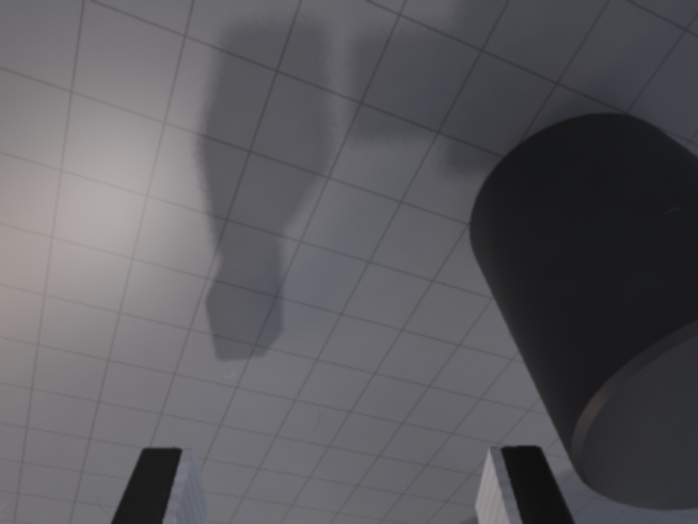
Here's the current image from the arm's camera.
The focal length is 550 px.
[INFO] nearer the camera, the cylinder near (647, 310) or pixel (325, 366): the cylinder near (647, 310)
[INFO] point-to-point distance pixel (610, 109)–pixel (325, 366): 9.2 cm
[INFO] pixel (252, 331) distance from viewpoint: 14.0 cm
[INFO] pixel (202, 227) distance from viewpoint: 12.1 cm
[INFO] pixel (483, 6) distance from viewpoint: 9.9 cm
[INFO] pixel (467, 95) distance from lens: 10.9 cm
